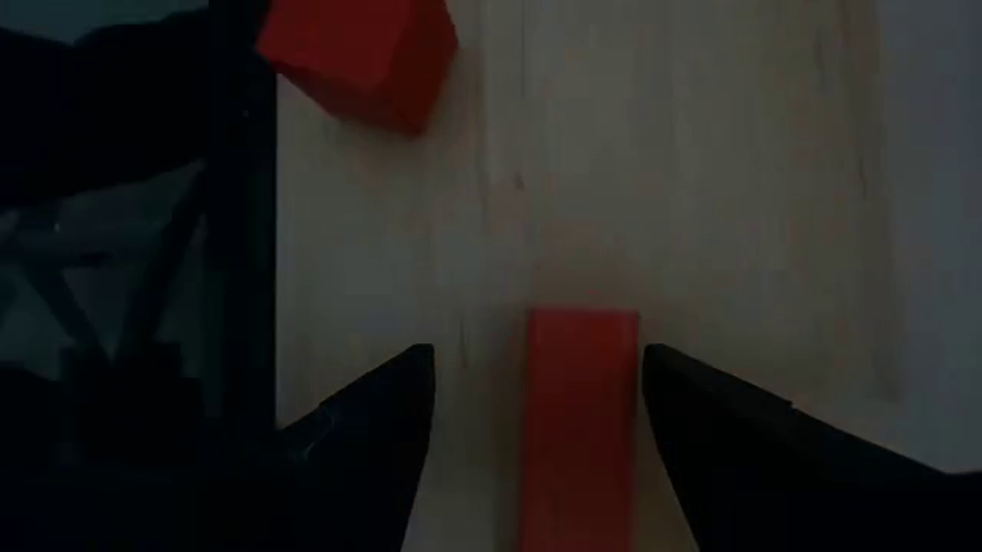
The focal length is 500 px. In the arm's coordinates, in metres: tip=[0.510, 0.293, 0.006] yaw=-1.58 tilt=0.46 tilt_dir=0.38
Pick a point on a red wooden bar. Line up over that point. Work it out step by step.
Red wooden bar: at (583, 414)
Where the gripper would land: (543, 362)
Error right in the picture: about 0.008 m
Error up in the picture: about -0.009 m
Picture right, in the arm's axes = (cos(yaw), sin(yaw)) = (cos(-1.58), sin(-1.58)) = (-0.009, -1.000)
Picture up, in the arm's axes = (-sin(yaw), cos(yaw)) = (1.000, -0.009)
Move = error right * picture right + error up * picture up = 0.008 * (-0.009, -1.000) + (-0.009) * (1.000, -0.009) = (-0.009, -0.008) m
Goal = tip + move = (0.510, 0.293) + (-0.009, -0.008) = (0.501, 0.285) m
Distance to move = sqrt((-0.009)^2 + (-0.008)^2) = 0.012 m
Lined up already (within 0.02 m)? 0.012 < 0.02, so yes
